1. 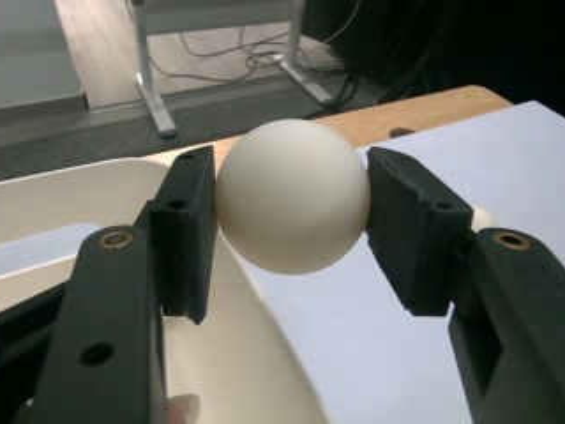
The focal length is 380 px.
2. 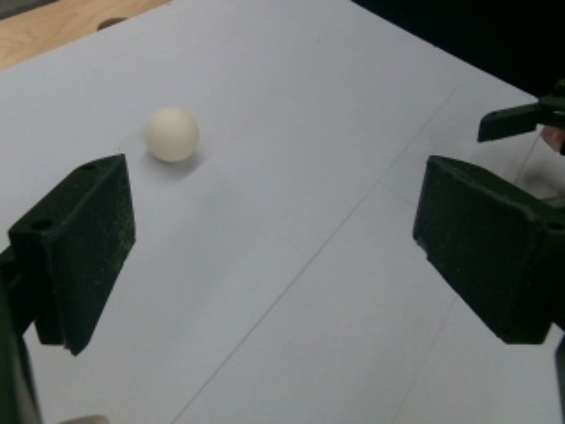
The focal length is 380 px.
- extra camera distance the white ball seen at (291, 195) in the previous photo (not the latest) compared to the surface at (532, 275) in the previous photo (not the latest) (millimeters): 33
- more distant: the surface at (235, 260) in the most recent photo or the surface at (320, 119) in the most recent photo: surface at (320, 119) in the most recent photo
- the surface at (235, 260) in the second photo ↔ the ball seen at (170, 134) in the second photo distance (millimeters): 98
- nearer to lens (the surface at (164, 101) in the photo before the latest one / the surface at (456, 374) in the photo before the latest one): surface at (456, 374) in the photo before the latest one
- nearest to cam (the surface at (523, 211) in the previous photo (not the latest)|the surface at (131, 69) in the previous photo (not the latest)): surface at (523, 211) in the previous photo (not the latest)
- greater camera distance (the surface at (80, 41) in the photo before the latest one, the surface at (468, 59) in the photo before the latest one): surface at (80, 41) in the photo before the latest one
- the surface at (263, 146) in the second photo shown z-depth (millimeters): 320
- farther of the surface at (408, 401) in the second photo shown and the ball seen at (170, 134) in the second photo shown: ball seen at (170, 134) in the second photo shown
